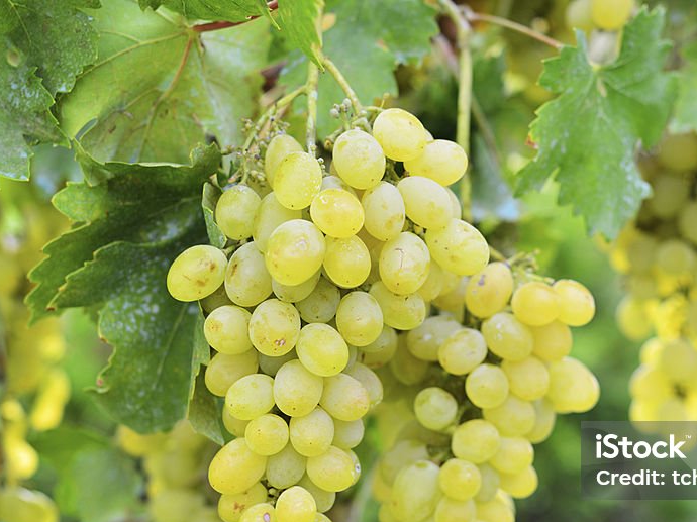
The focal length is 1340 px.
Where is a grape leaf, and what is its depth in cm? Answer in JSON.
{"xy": [602, 123], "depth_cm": 59.2}
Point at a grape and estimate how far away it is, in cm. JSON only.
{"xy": [247, 277], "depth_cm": 46.2}
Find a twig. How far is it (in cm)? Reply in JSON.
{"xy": [509, 26], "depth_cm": 61.3}
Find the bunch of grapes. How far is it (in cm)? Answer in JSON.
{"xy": [316, 324], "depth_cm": 46.2}
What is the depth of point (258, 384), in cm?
46.4
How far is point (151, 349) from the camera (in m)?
0.52
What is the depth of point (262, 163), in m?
0.49
